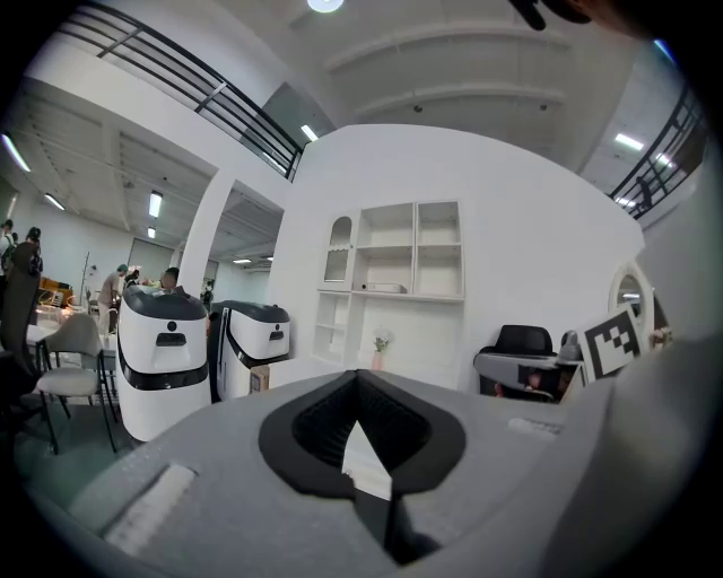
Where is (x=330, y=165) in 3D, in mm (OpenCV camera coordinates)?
(-381, -1598, 1961)

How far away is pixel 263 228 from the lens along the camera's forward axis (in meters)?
3.192

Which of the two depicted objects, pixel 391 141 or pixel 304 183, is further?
pixel 304 183

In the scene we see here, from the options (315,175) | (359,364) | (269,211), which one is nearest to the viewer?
(359,364)

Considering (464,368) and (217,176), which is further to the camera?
(217,176)

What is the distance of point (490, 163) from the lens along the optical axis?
1082mm

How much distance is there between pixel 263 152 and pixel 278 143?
1.233ft

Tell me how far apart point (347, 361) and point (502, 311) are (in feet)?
3.649

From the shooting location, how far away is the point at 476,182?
3.697 feet

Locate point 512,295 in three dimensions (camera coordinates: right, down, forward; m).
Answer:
(1.016, 0.061, 0.910)

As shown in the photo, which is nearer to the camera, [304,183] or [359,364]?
[359,364]

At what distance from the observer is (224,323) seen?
116.0 centimetres

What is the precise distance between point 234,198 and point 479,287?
10.236 feet

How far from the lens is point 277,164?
2214 mm

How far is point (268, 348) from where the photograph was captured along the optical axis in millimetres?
1238

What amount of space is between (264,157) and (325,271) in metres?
2.280

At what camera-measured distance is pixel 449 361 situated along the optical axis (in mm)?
1021

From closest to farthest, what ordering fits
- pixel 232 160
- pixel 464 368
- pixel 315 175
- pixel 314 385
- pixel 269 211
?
1. pixel 314 385
2. pixel 464 368
3. pixel 232 160
4. pixel 315 175
5. pixel 269 211

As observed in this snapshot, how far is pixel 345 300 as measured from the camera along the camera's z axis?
146.2cm

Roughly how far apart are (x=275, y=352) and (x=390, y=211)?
4.880ft

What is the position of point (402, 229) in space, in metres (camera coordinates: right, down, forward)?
(0.358, -0.467, 1.346)

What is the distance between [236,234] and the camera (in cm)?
353.5

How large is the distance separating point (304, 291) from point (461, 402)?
174.6cm
